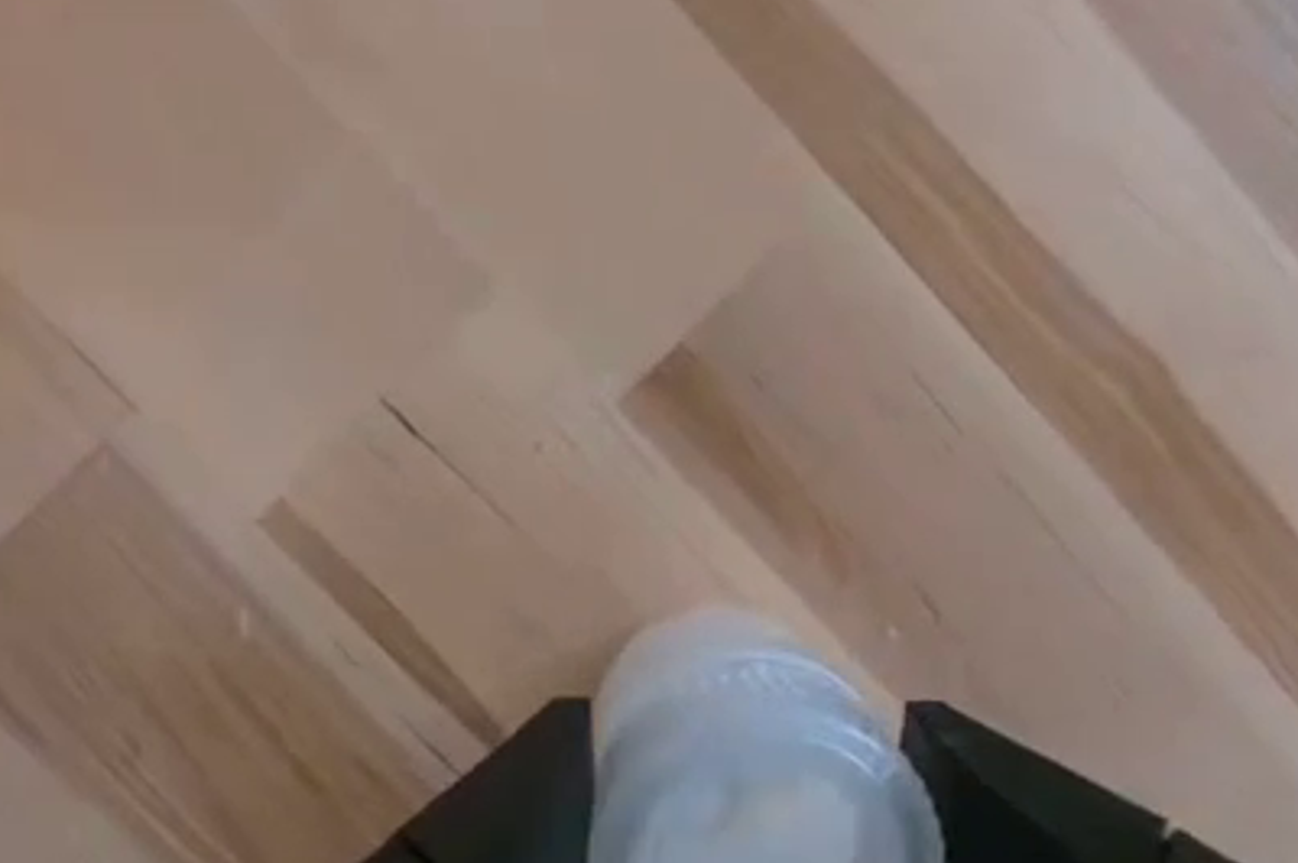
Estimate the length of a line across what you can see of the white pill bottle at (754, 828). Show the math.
Actual span ≈ 3.0 cm
Endpoints: (592, 825), (939, 833)
Span in pixels = √((939 − 592)² + (833 − 825)²) = 347 px
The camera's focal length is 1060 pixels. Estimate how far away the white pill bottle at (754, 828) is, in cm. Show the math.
Depth = focal length × actual span ÷ span in pixels = 1060 × 3.0 ÷ 347 = 9.2 cm
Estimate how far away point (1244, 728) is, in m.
0.156
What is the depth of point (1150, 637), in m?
0.154
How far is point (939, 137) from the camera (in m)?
0.146
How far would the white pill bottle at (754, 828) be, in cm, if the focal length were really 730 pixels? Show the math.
Depth = focal length × actual span ÷ span in pixels = 730 × 3.0 ÷ 347 = 6.3 cm
